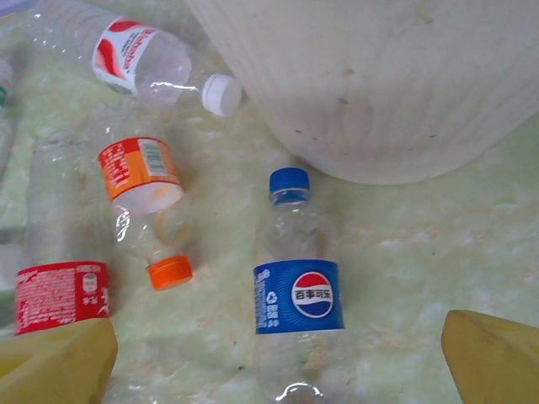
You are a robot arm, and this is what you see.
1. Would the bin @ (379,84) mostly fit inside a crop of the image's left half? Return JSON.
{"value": "no"}
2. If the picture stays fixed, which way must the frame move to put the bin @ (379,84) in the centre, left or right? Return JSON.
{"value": "right"}
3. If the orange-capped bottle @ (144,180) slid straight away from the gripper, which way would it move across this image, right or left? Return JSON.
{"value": "left"}
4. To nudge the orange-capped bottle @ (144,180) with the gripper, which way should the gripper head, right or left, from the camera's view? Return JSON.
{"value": "left"}
